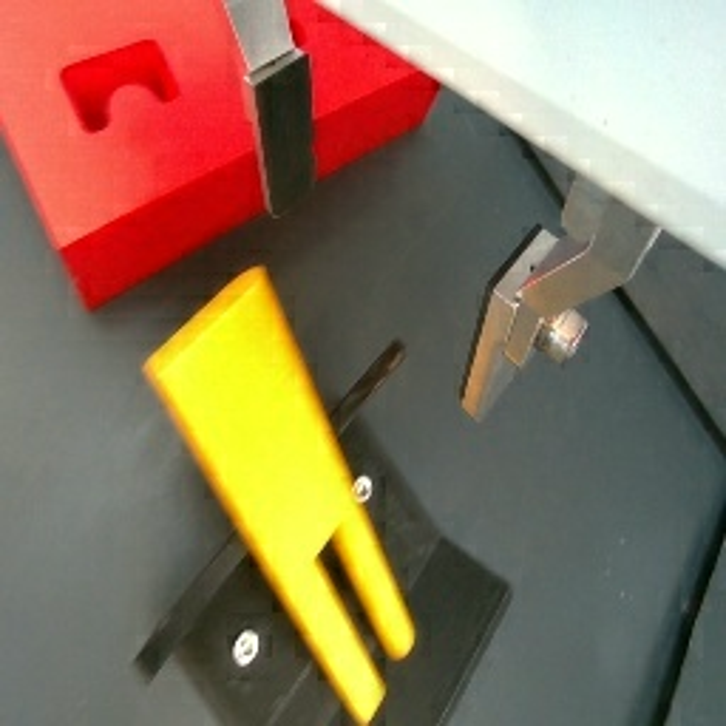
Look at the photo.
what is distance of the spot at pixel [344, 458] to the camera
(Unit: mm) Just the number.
228

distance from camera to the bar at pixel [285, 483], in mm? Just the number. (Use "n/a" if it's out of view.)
145

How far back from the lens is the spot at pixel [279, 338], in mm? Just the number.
137

